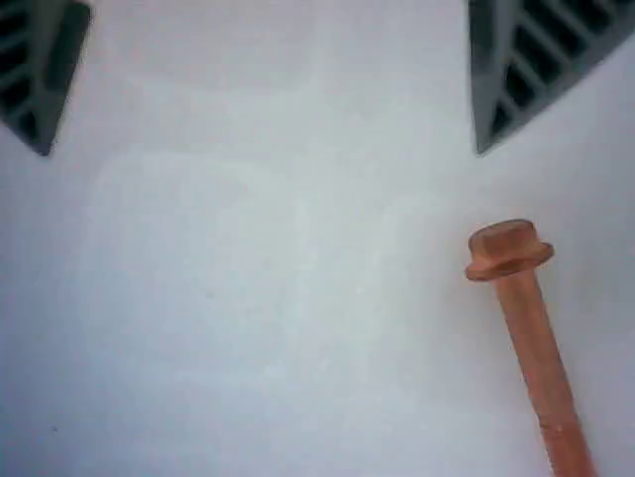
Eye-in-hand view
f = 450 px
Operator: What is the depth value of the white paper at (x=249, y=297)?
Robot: 22.5 centimeters.
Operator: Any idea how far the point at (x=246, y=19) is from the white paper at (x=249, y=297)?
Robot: 14.2 centimeters.
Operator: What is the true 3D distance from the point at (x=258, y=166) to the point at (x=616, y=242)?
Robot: 18.8 centimeters.
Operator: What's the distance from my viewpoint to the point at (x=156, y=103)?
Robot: 22.8 centimeters.
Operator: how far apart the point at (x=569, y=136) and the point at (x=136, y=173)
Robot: 22.2 centimeters.
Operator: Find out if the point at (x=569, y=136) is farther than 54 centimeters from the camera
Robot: No.
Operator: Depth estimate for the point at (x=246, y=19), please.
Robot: 23.2 centimeters.
